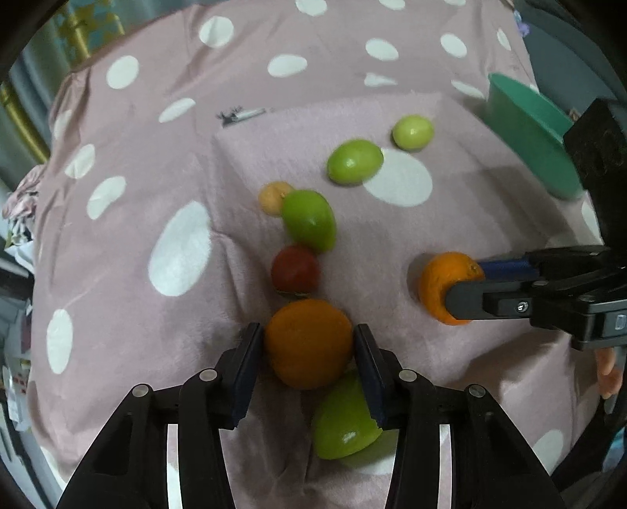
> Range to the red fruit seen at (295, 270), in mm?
137 millimeters
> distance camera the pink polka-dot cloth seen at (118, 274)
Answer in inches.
6.5 inches
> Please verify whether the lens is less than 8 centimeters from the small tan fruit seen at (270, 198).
No
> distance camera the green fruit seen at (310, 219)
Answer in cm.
14.5 centimeters
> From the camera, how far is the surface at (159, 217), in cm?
17.5 centimeters
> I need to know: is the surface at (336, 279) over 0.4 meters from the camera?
No
